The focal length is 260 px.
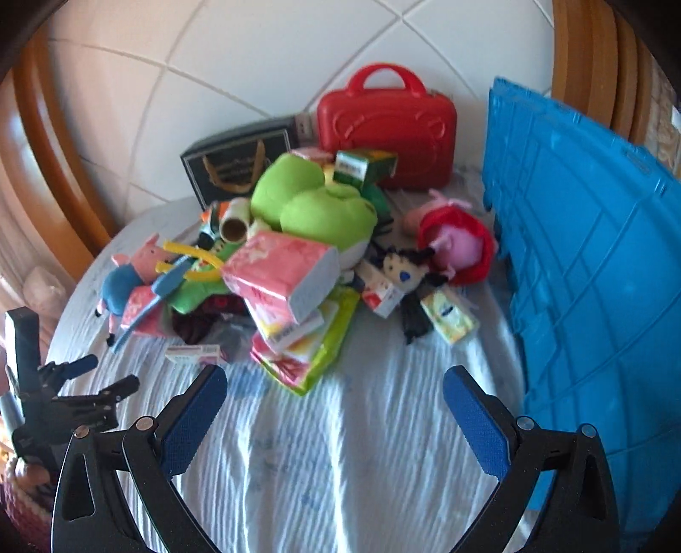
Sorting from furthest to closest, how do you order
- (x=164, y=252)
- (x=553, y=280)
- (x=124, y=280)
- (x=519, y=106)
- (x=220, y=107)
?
1. (x=220, y=107)
2. (x=164, y=252)
3. (x=124, y=280)
4. (x=519, y=106)
5. (x=553, y=280)

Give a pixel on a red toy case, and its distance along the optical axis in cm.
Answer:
[387,123], 42.7 cm

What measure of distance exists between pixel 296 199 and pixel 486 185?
31.9 cm

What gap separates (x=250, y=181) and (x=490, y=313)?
55.3cm

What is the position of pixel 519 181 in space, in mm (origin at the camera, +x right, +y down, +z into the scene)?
(216, -128, 233)

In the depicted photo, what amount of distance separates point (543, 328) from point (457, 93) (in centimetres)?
63.2

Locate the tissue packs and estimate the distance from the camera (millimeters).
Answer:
(280, 272), 262 millimeters

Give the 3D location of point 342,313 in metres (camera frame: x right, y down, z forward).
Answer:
(0.009, 0.031, 0.338)

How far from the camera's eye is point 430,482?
0.715ft

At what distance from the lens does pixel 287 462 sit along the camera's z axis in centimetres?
25.1

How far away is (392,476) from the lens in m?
0.230

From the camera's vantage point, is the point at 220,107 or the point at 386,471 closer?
the point at 386,471

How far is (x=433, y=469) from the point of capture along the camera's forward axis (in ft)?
0.744

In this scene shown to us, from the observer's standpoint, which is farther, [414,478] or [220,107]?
[220,107]

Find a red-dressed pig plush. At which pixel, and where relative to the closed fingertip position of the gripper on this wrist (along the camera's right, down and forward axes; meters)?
(455, 242), offset (0.155, -0.098, 0.184)

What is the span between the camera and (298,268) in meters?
0.263

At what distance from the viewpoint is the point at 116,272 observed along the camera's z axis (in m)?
0.378

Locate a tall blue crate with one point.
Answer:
[596, 264]

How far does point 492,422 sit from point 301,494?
260 mm

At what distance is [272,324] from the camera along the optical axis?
290 mm

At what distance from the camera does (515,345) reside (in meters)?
0.290
